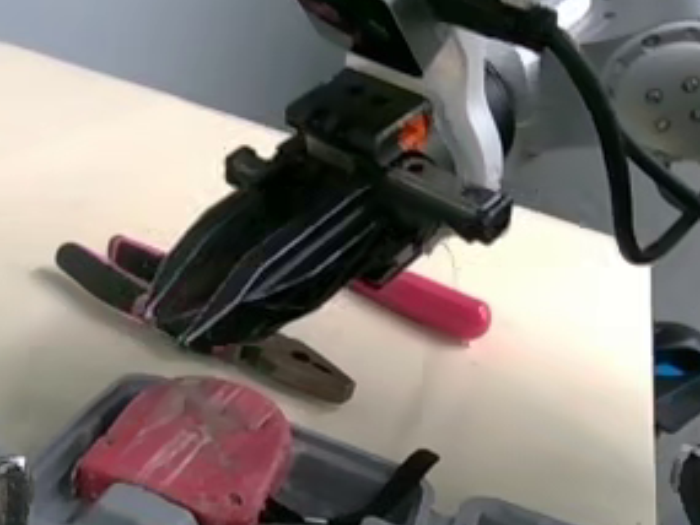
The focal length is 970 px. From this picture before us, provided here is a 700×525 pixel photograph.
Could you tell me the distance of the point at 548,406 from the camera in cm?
44.2

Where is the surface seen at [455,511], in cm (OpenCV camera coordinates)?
(3.7, 8.7, 33.5)

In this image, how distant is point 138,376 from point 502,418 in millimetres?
164

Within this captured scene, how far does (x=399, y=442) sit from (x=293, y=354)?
6.6 centimetres

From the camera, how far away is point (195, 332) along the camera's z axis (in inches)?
10.86

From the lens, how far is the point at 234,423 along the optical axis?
1.043 feet

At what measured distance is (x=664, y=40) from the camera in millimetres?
335

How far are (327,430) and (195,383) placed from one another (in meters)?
0.063

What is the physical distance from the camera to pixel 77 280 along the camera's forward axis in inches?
17.02

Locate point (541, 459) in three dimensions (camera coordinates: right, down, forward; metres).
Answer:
(0.077, 0.080, 0.390)

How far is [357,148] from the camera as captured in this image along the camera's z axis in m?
0.281

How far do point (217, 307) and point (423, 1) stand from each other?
0.322ft

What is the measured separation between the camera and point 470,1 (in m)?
0.255

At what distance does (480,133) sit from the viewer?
294mm

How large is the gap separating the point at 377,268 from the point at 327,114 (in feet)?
0.167

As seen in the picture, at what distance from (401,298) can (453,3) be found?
0.257m

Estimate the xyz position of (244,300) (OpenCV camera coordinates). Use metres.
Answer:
(-0.030, 0.011, 0.278)

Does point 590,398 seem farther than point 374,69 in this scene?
Yes

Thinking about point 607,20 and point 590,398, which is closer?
point 607,20

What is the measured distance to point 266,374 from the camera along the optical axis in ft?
1.325
